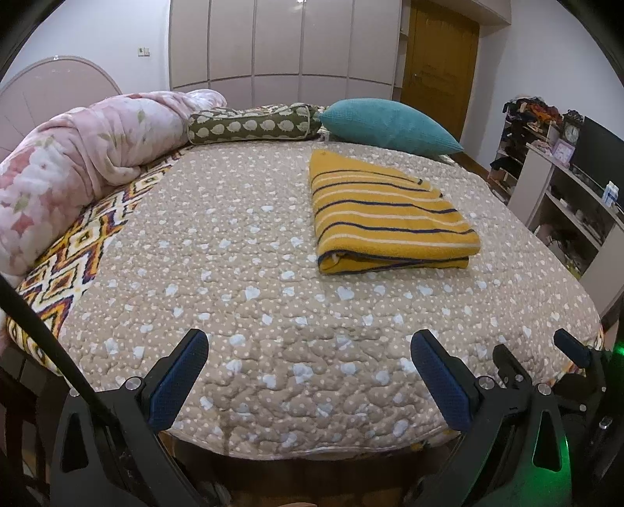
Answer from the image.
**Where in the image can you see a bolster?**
[253, 125]

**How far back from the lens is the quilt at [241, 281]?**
Looks like 9.9 inches.

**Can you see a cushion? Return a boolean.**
True

